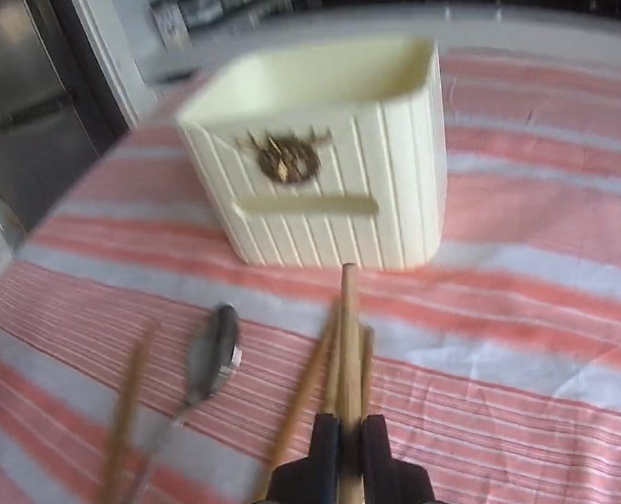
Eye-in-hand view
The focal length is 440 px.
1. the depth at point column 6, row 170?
1234 mm from the camera.
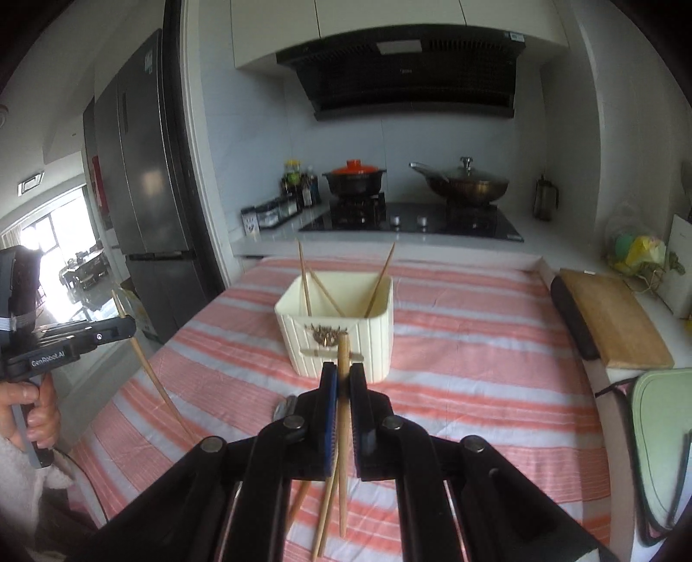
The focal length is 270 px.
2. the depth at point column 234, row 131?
811 mm from the camera.
